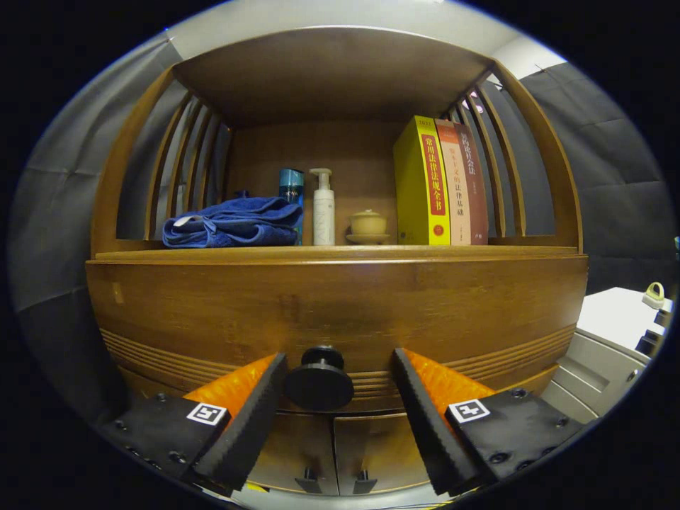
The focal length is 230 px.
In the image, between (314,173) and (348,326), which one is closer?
(348,326)

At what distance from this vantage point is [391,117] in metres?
0.498

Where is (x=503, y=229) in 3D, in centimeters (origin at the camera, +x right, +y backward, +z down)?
(26.8, -31.2, -5.1)

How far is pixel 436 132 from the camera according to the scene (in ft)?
1.132

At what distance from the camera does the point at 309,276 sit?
144 mm

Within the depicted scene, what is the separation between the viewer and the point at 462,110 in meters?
0.363

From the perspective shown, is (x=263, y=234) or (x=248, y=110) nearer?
(x=263, y=234)

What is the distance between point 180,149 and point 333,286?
0.411 m

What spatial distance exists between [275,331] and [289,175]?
1.298 ft

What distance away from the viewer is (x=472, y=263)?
0.476 ft

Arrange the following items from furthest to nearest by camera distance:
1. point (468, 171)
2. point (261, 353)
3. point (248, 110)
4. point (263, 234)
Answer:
point (248, 110), point (468, 171), point (263, 234), point (261, 353)

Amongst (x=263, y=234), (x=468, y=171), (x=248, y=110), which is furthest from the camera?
(x=248, y=110)

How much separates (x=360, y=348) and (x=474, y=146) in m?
0.448

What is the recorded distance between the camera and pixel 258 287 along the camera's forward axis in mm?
143

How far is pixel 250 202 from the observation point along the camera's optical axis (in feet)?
1.019

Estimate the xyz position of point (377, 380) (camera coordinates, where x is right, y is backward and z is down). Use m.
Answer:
(0.027, -0.143, 0.103)

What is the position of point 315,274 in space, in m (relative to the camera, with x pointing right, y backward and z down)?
(-0.015, -0.144, 0.014)

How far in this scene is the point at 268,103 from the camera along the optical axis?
16.18 inches

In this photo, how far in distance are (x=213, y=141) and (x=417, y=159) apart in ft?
1.448

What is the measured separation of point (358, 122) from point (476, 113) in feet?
1.016

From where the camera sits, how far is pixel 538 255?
0.484 feet

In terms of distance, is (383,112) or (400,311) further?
(383,112)

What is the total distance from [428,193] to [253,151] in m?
0.450
